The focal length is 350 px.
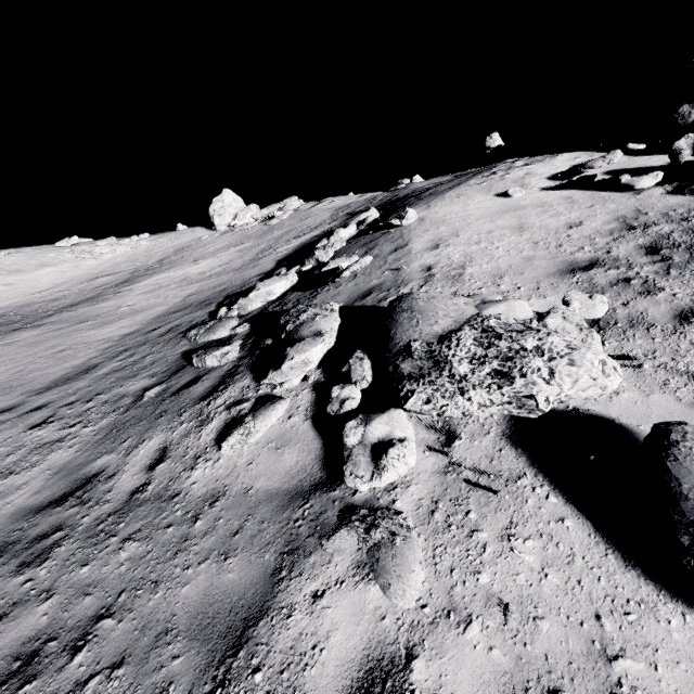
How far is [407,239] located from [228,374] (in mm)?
6037

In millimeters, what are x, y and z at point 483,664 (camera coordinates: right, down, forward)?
(930, 2167, 2371)

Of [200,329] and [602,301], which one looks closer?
[602,301]

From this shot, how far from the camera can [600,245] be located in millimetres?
7145

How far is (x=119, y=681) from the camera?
2.70 meters

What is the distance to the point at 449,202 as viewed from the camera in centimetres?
1187

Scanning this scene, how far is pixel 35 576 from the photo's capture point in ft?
12.8

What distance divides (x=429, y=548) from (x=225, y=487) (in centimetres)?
263

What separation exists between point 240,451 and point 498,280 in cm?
538

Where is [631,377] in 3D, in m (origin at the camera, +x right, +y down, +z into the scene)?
(3.44, 0.37, 4.19)

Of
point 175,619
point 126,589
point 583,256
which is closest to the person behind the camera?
point 175,619

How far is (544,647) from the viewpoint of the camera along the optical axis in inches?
93.2

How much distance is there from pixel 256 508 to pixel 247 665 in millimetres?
1507

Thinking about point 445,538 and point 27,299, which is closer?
point 445,538

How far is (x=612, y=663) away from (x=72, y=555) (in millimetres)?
5234

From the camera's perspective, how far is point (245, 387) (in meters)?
5.86

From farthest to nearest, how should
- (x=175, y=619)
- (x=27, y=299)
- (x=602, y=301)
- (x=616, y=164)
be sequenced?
(x=27, y=299) → (x=616, y=164) → (x=602, y=301) → (x=175, y=619)

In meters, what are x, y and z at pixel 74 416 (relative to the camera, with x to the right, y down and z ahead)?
(-5.62, 1.44, 7.16)

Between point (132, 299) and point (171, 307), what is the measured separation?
4.20m

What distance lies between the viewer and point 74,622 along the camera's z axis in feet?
10.7

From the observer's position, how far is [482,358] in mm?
3936

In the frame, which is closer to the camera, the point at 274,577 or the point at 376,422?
the point at 274,577

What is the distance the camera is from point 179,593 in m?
3.25
